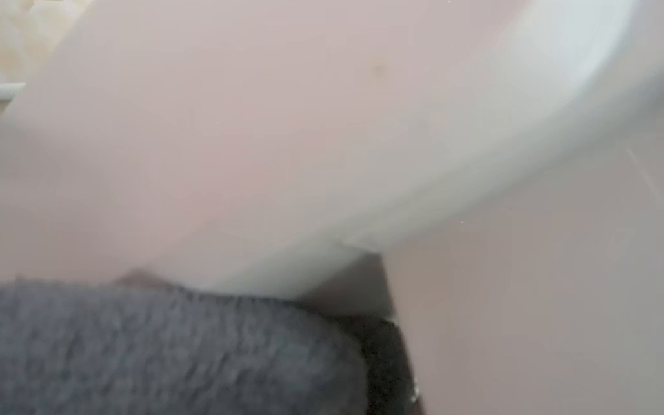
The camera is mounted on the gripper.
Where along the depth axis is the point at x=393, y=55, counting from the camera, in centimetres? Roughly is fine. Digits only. 5
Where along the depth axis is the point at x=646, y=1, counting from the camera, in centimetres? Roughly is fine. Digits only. 4
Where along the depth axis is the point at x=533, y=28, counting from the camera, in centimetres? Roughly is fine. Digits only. 4
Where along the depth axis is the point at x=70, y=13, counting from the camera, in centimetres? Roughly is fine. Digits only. 22
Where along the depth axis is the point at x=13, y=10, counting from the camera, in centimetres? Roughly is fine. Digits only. 19
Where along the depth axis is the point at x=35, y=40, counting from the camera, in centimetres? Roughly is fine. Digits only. 19
